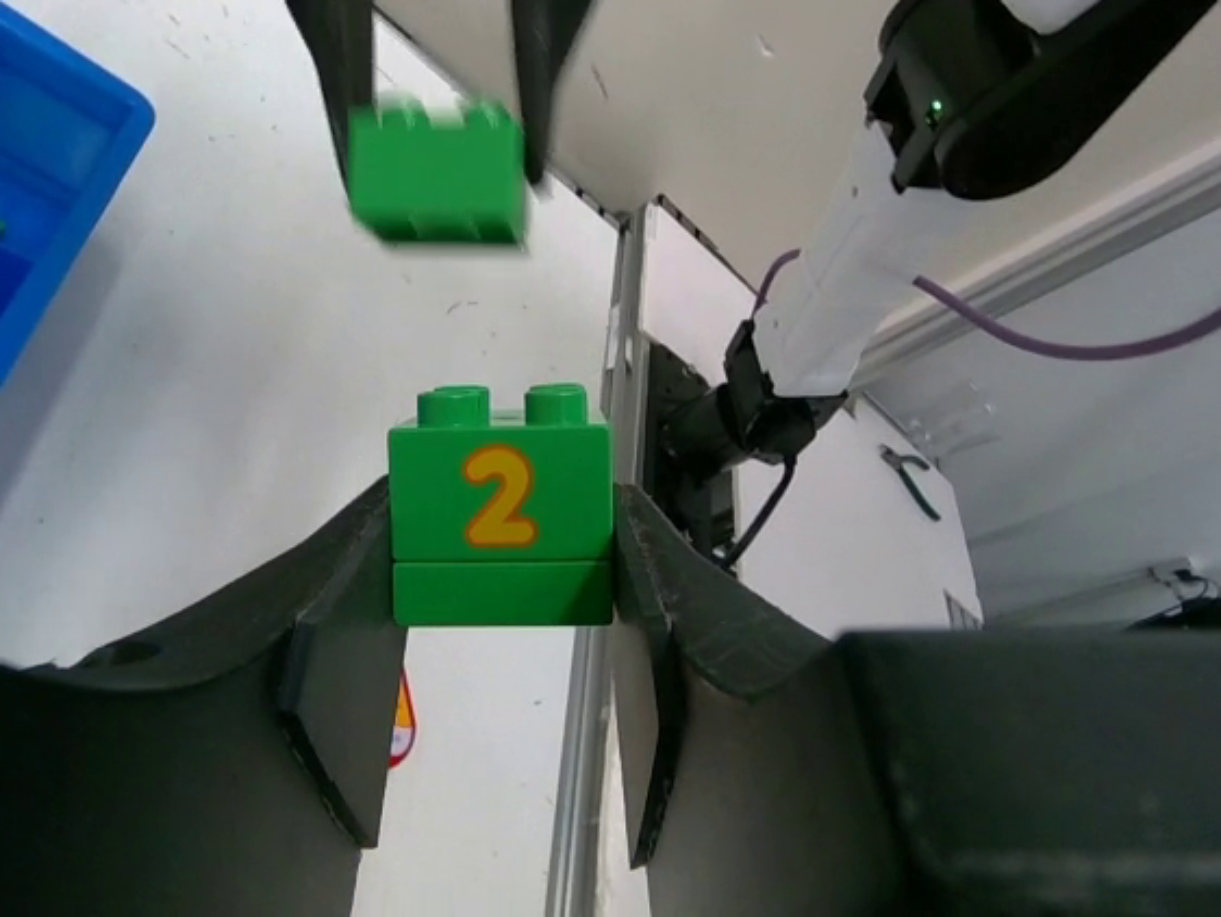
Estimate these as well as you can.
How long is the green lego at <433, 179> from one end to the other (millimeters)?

approx. 32 millimeters

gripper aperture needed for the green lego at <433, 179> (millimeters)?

approx. 23 millimeters

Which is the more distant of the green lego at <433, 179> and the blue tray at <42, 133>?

the blue tray

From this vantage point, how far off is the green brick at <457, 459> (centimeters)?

approx. 12.2 centimeters

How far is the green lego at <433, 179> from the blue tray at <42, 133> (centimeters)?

approx. 30.3 centimeters

